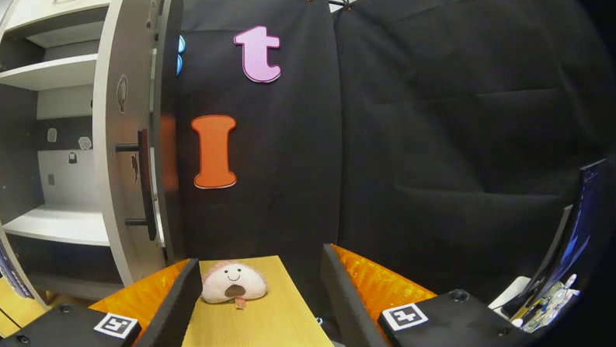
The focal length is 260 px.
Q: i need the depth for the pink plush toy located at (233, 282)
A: 63.9 centimetres.
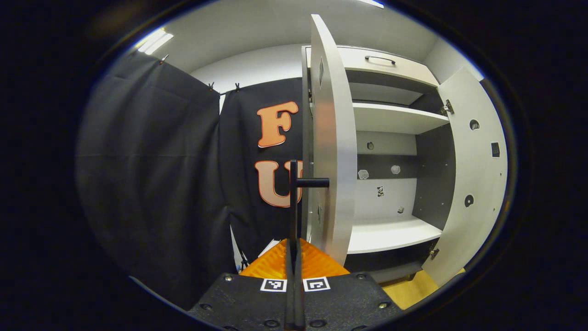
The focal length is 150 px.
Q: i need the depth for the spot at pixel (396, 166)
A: 18.0 centimetres.
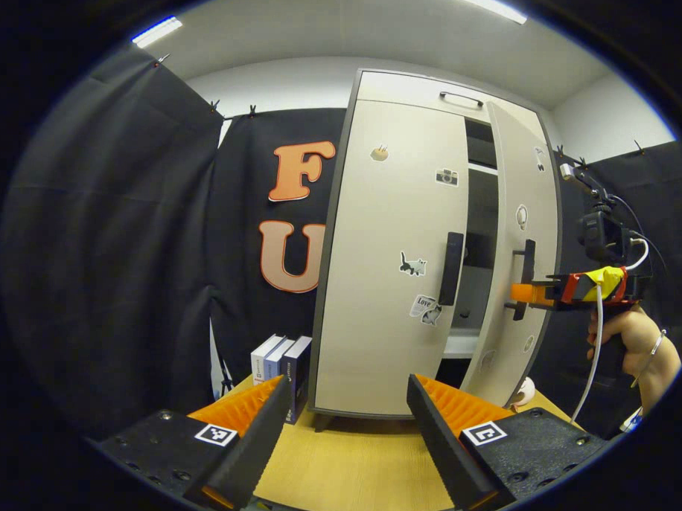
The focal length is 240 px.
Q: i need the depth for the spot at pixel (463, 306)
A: 72.8 centimetres.
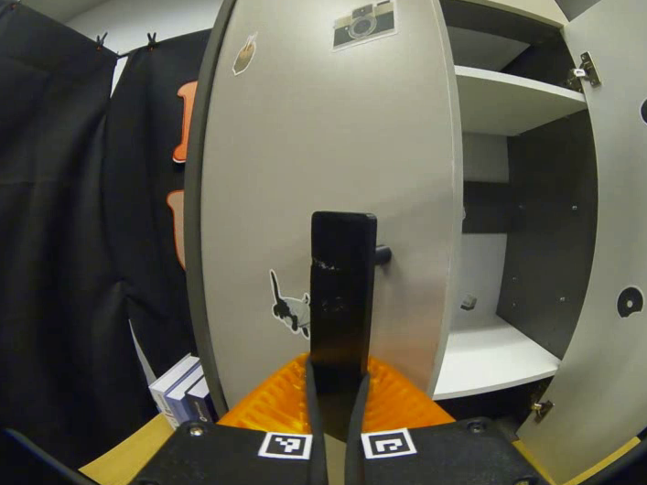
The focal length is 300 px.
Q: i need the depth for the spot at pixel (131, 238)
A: 19.2 centimetres.
